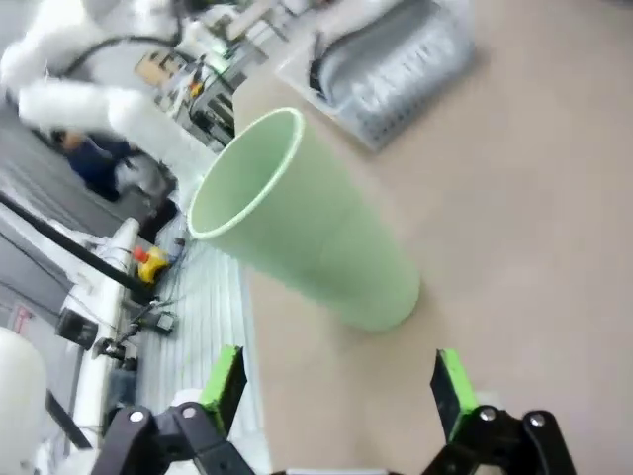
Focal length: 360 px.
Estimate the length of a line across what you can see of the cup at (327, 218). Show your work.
True span ≈ 16.1 cm
Endpoints: (217, 158), (415, 267)
Span in the image = √((415 − 217)² + (267 − 158)²) = 226 px
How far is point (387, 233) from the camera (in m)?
0.23
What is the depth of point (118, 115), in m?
0.68
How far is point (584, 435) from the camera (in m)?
0.14
